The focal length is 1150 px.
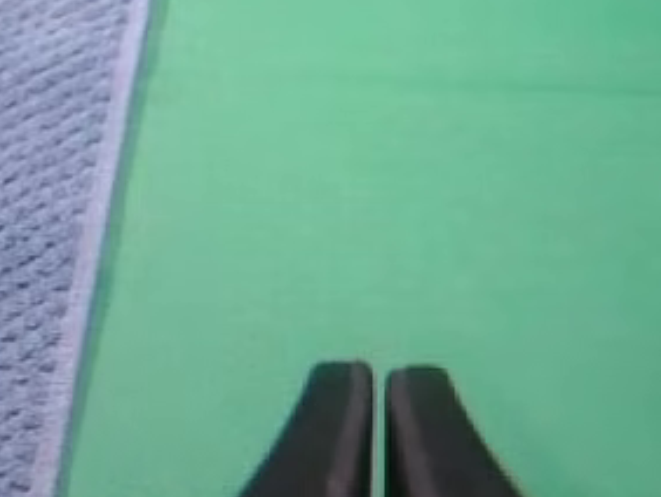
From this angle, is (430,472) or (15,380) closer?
(430,472)

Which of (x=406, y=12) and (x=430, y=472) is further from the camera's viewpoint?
(x=406, y=12)

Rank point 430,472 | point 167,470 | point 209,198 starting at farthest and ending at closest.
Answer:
point 209,198
point 167,470
point 430,472

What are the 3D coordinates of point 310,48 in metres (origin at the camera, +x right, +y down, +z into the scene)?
(-0.007, -0.073, 0.416)

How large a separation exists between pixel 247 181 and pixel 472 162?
7.7 centimetres

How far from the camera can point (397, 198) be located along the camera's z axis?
0.385 m

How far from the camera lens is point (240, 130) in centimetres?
40.0

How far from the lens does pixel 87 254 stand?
0.376 meters

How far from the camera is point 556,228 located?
0.377m

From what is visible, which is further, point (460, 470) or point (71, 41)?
point (71, 41)

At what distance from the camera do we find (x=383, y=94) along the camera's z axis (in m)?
0.405

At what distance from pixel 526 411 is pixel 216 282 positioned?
0.342 feet

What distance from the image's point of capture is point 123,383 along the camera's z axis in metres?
0.359

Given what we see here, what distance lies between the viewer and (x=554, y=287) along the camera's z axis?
0.367 m

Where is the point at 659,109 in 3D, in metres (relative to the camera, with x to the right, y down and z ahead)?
(0.115, -0.048, 0.397)

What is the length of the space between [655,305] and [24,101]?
22.0cm

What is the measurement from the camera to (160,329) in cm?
36.7

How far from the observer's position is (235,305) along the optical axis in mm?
370

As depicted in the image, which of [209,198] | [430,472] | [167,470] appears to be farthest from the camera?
[209,198]

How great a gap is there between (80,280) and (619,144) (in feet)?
0.604

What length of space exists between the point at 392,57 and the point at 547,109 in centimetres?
5.9

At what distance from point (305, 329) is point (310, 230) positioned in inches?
1.36

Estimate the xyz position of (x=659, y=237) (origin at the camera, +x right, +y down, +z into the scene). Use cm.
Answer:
(10.7, -0.3, 37.3)
